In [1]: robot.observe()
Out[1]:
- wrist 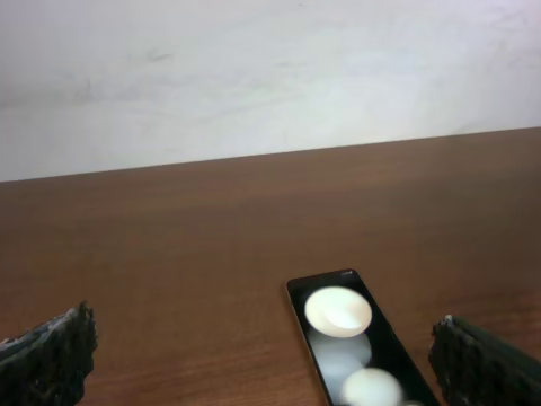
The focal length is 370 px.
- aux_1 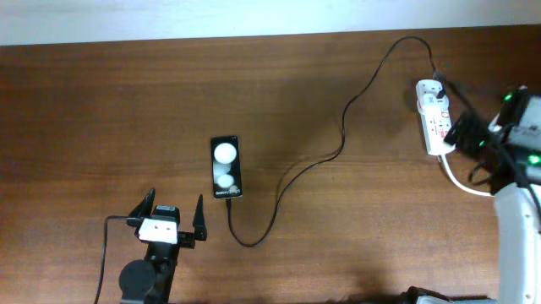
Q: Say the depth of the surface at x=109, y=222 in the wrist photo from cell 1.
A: Roughly 46.4 cm from the viewpoint.
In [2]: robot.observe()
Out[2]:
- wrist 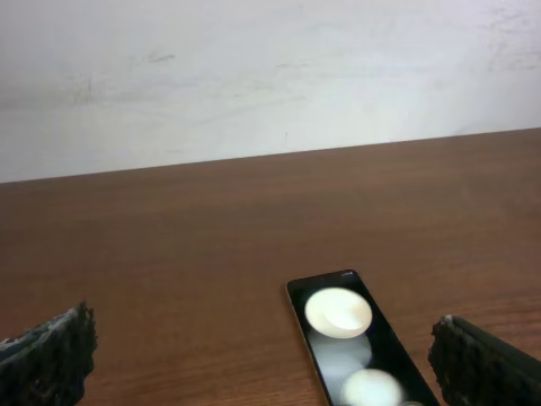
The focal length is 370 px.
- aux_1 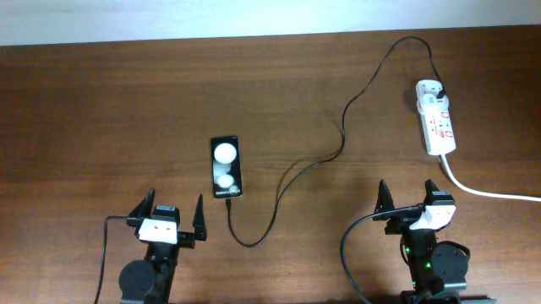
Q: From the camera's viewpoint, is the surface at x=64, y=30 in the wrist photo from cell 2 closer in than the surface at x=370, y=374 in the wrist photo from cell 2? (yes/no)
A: no
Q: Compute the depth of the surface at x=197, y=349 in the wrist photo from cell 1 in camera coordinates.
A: It's roughly 29.3 cm from the lens.
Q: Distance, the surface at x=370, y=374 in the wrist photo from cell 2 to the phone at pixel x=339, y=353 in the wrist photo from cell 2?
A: About 2.7 cm, straight-line.
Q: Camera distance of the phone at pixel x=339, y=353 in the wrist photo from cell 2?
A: Estimated at 27.7 cm.
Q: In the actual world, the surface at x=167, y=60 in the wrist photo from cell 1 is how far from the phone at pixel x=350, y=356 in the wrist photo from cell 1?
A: Approximately 46.7 cm.
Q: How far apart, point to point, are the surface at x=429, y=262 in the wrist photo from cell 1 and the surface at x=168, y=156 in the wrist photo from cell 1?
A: About 42.9 cm apart.
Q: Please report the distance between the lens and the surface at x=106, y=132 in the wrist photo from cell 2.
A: Estimated at 57.3 cm.
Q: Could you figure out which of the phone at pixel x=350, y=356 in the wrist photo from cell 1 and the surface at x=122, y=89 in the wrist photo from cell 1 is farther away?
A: The surface at x=122, y=89 in the wrist photo from cell 1 is the more distant one.
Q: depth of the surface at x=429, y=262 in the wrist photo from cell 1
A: Roughly 37.0 cm from the viewpoint.
